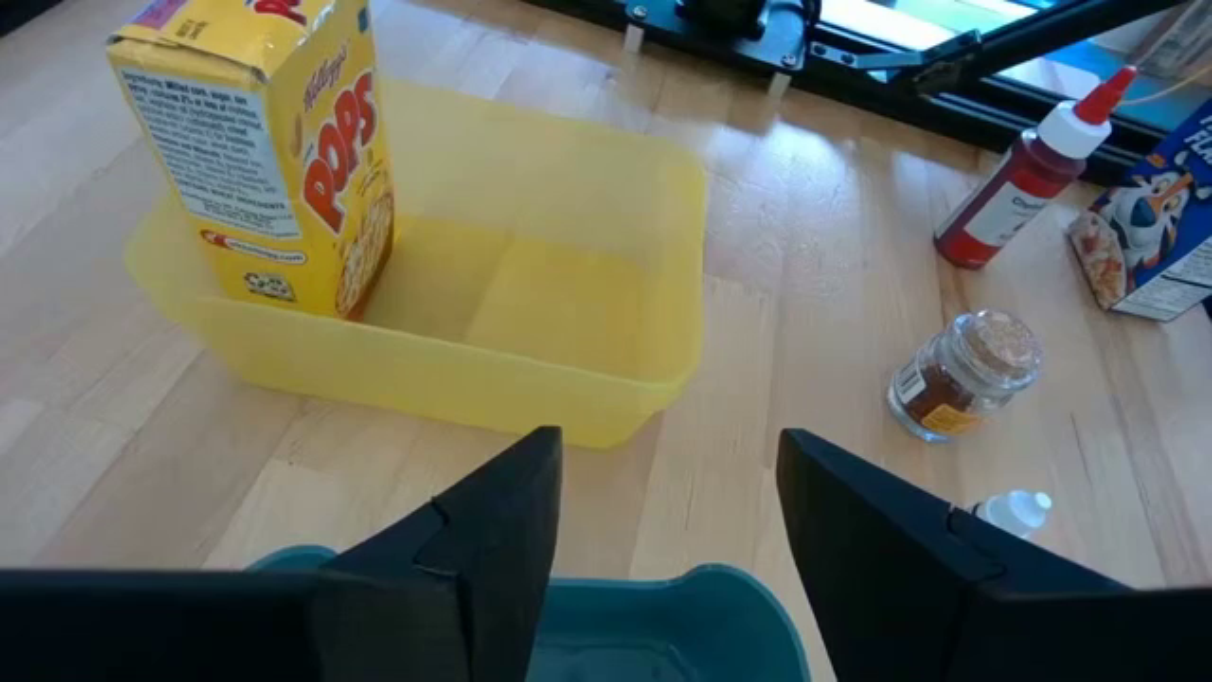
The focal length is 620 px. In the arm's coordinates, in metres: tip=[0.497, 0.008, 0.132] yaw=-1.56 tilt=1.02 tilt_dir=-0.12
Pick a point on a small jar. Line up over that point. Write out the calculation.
Small jar: pixel (974, 366)
Where the gripper would land: (578, 604)
Offset right in the picture ≈ 0.158 m
Offset up in the picture ≈ 0.095 m
Picture right, in the arm's axes = (cos(yaw), sin(yaw)) = (cos(-1.56), sin(-1.56)) = (0.011, -1.000)
Picture up, in the arm's axes = (-sin(yaw), cos(yaw)) = (1.000, 0.011)
Move = offset right · picture right + offset up · picture up = 0.158 · (0.011, -1.000) + 0.095 · (1.000, 0.011) = (0.097, -0.157) m
Target = tip + move = (0.497, 0.008) + (0.097, -0.157) = (0.594, -0.149) m
Length of the move = √(0.097² + (-0.157)²) = 0.185 m
Lined up to begin with (within 0.02 m)? 0.185 ≥ 0.02, so no
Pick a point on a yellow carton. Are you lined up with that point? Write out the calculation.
Yellow carton: pixel (247, 74)
Where the gripper would land: (578, 604)
Offset right in the picture ≈ -0.105 m
Offset up in the picture ≈ 0.099 m
Picture right, in the arm's axes = (cos(yaw), sin(yaw)) = (cos(-1.56), sin(-1.56)) = (0.011, -1.000)
Picture up, in the arm's axes = (-sin(yaw), cos(yaw)) = (1.000, 0.011)
Move = offset right · picture right + offset up · picture up = -0.105 · (0.011, -1.000) + 0.099 · (1.000, 0.011) = (0.098, 0.106) m
Target = tip + move = (0.497, 0.008) + (0.098, 0.106) = (0.595, 0.114) m
Length of the move = √(0.098² + 0.106²) = 0.144 m
Lined up (within 0.02 m)? 0.144 ≥ 0.02, so no
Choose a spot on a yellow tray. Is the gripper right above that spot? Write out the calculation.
Yellow tray: pixel (533, 328)
Where the gripper would land: (578, 604)
Offset right in the picture ≈ -0.021 m
Offset up in the picture ≈ 0.126 m
Picture right, in the arm's axes = (cos(yaw), sin(yaw)) = (cos(-1.56), sin(-1.56)) = (0.011, -1.000)
Picture up, in the arm's axes = (-sin(yaw), cos(yaw)) = (1.000, 0.011)
Move = offset right · picture right + offset up · picture up = -0.021 · (0.011, -1.000) + 0.126 · (1.000, 0.011) = (0.126, 0.022) m
Target = tip + move = (0.497, 0.008) + (0.126, 0.022) = (0.623, 0.030) m
Length of the move = √(0.126² + 0.022²) = 0.128 m
Lined up (within 0.02 m)? 0.128 ≥ 0.02, so no
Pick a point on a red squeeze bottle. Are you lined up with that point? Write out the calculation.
Red squeeze bottle: pixel (1042, 163)
Where the gripper would land: (578, 604)
Offset right in the picture ≈ 0.221 m
Offset up in the picture ≈ 0.208 m
Picture right, in the arm's axes = (cos(yaw), sin(yaw)) = (cos(-1.56), sin(-1.56)) = (0.011, -1.000)
Picture up, in the arm's axes = (-sin(yaw), cos(yaw)) = (1.000, 0.011)
Move = offset right · picture right + offset up · picture up = 0.221 · (0.011, -1.000) + 0.208 · (1.000, 0.011) = (0.210, -0.219) m
Target = tip + move = (0.497, 0.008) + (0.210, -0.219) = (0.707, -0.211) m
Length of the move = √(0.210² + (-0.219)²) = 0.303 m
Lined up (within 0.02 m)? 0.303 ≥ 0.02, so no
